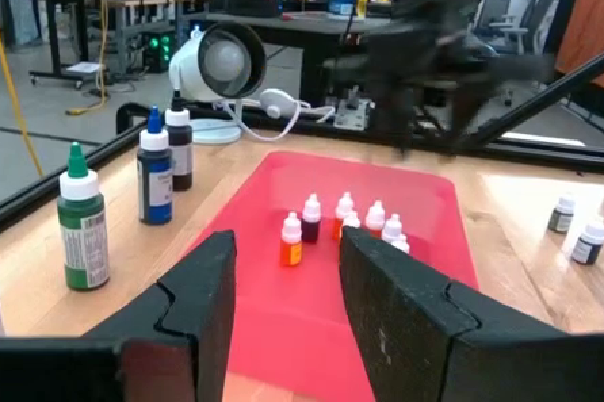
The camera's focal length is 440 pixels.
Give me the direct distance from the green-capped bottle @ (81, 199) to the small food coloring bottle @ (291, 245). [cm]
18 cm
